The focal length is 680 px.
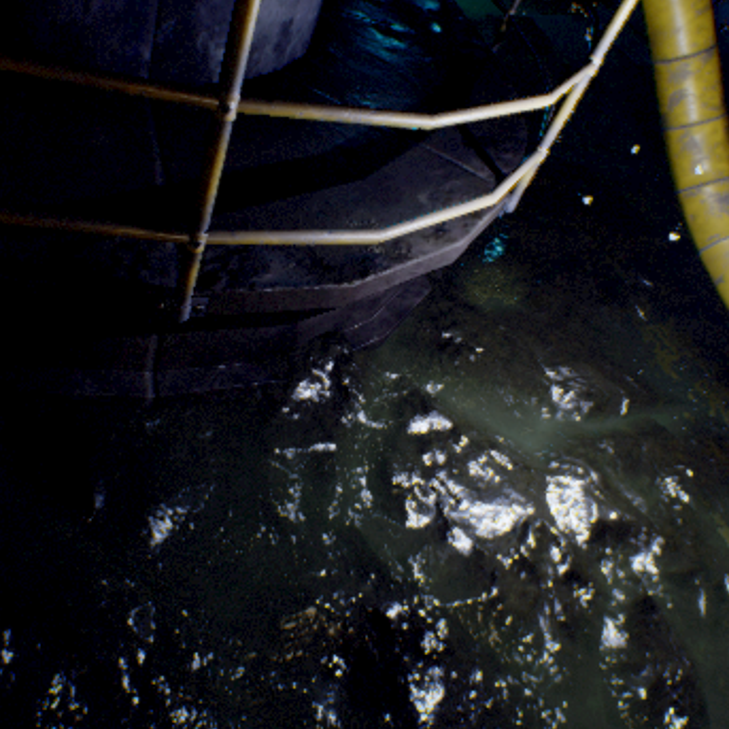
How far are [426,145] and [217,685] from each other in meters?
2.57

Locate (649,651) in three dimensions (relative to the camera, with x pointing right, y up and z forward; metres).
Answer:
(1.10, -1.10, 2.83)

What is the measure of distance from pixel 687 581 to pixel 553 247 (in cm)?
215

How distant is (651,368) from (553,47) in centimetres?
516

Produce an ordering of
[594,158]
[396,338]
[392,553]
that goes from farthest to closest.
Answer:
[594,158], [396,338], [392,553]

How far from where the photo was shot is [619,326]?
4348 millimetres

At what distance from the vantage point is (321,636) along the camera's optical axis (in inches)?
97.4

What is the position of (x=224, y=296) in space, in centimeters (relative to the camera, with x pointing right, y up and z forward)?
(-48, 24, 228)

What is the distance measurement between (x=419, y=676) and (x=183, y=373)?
1.46 m

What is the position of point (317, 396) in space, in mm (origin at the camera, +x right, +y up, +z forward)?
(-216, -126, 3050)

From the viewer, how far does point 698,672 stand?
9.65ft

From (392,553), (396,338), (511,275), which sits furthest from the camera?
(511,275)

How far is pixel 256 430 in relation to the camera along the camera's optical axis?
295cm

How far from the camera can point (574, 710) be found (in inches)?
108

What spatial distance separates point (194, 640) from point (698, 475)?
2.59 m

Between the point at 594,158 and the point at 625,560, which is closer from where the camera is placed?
the point at 625,560

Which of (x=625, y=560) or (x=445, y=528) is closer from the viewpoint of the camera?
(x=445, y=528)

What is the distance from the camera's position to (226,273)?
7.63 ft

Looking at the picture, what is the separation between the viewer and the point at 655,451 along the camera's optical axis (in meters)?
3.56

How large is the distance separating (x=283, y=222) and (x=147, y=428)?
100cm

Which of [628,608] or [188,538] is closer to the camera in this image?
[188,538]

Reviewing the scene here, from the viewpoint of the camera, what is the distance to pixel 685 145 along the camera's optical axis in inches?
183

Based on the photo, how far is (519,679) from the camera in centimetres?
269
